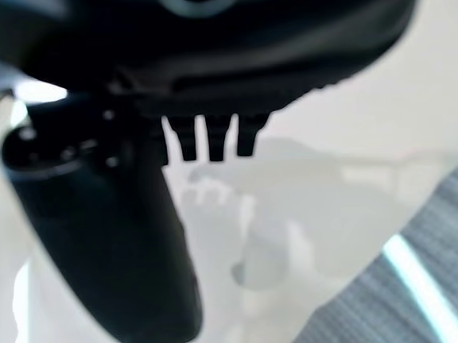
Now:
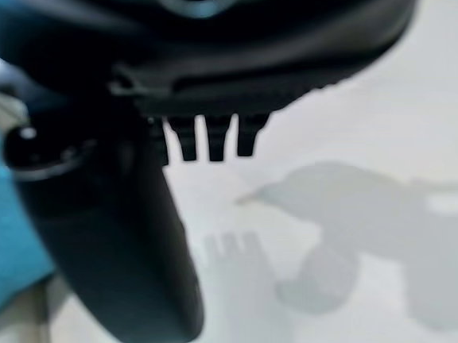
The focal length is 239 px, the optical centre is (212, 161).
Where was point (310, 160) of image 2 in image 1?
hidden
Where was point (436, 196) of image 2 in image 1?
hidden
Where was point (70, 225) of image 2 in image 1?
on the gripper
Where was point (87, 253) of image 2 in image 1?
on the gripper
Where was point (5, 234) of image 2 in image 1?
out of view
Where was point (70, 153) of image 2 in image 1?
on the gripper
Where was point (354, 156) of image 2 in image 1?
hidden
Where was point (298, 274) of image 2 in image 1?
hidden
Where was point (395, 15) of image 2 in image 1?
on the gripper
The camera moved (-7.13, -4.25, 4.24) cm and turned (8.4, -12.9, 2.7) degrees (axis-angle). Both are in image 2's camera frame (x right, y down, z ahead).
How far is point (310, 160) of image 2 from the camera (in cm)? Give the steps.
Match in image 1: hidden, so can't triangulate
Estimated depth: about 26.7 cm
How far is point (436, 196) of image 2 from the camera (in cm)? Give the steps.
Match in image 1: hidden, so can't triangulate
Estimated depth: about 19.7 cm
